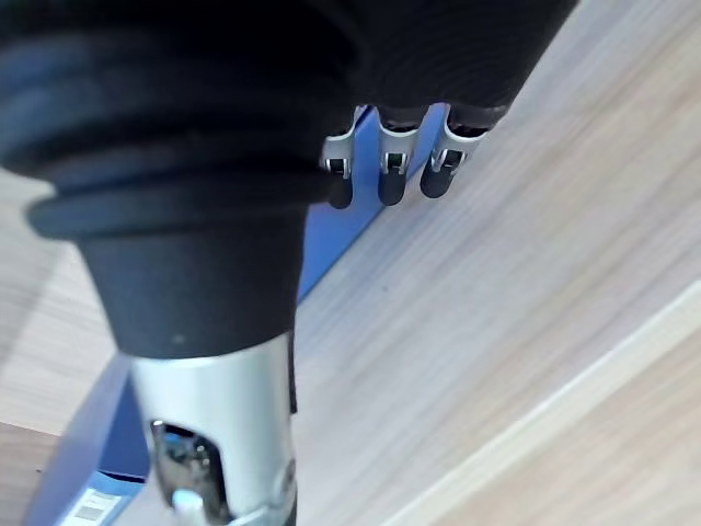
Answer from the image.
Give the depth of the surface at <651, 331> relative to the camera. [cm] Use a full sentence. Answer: From the lens, the surface at <651, 331> is about 9.6 centimeters away.
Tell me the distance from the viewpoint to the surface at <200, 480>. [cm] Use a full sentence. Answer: In camera coordinates, the surface at <200, 480> has a depth of 6.5 centimeters.
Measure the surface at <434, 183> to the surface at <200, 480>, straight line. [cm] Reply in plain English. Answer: Straight-line distance, the surface at <434, 183> to the surface at <200, 480>: 14.5 centimeters.
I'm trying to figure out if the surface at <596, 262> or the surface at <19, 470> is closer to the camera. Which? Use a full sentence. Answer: In the comparison between the surface at <596, 262> and the surface at <19, 470>, the closer to the camera is the surface at <596, 262>.
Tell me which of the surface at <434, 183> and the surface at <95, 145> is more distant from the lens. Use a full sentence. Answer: Between the surface at <95, 145> and the surface at <434, 183>, the one that lies farther from the camera is the surface at <434, 183>.
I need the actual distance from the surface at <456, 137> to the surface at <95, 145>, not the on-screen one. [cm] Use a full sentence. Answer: The 3D distance between the surface at <456, 137> and the surface at <95, 145> comes to 12.8 centimeters.
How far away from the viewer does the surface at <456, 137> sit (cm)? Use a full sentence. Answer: Seen from the camera, the surface at <456, 137> lies at a depth of 13.5 centimeters.
